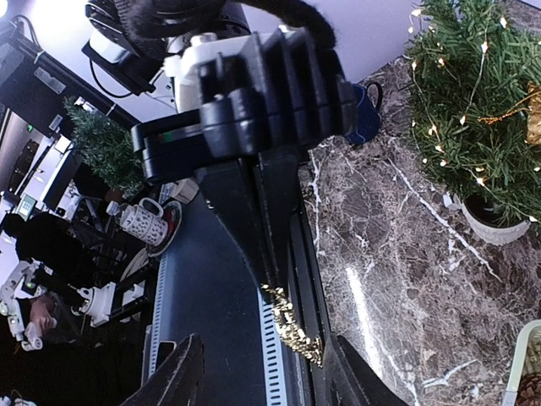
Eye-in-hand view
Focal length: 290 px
The forward offset of the tree at (476, 63) from the gripper's fingertips along the approach axis is 10.3 centimetres.
To be aimed dead at the tree at (476, 63), I should move in my camera view up.
The lateral correction needed for the pot at (493, 234) is to the right.
The along-axis distance from the fingertips to the pot at (493, 234) works out to 15.1 centimetres.
Compared with the fingertips, the tree at (476, 63) sits off to the side by 13.9 centimetres right.
